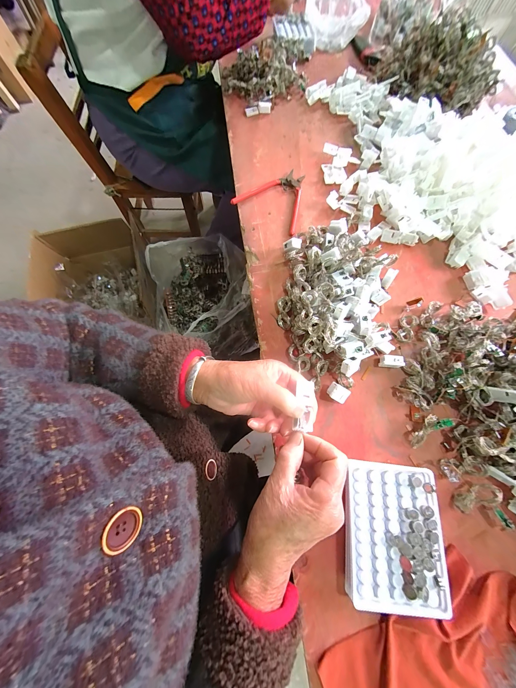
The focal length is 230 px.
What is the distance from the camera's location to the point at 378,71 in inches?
23.30

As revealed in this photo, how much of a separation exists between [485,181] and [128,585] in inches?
25.74

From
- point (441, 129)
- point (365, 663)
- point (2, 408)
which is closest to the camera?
point (2, 408)

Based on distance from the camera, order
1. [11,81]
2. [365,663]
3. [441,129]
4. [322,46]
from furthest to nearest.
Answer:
1. [11,81]
2. [322,46]
3. [441,129]
4. [365,663]

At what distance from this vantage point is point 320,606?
250 millimetres

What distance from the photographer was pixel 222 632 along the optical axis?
0.181 meters

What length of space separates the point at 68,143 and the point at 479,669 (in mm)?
2297

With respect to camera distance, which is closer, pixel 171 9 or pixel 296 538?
pixel 296 538

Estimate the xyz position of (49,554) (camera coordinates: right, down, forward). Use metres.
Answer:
(-0.100, 0.101, 0.112)

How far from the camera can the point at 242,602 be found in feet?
0.624

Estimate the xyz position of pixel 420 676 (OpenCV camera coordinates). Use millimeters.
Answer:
(158, 322, 227)

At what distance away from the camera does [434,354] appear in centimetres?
30.9

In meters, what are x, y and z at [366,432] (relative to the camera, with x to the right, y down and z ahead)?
(0.140, 0.113, 0.301)

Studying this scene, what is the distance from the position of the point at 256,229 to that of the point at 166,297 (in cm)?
44.0

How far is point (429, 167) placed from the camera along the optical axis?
0.398 metres

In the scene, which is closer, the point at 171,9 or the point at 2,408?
the point at 2,408

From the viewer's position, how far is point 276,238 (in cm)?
40.7

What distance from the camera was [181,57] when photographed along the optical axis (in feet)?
1.688

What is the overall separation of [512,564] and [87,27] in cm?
113.9

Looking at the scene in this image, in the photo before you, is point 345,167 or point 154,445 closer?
point 154,445

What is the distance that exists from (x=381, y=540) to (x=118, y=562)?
0.254 metres

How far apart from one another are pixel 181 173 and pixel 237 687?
2.988 feet

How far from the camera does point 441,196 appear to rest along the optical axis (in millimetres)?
383
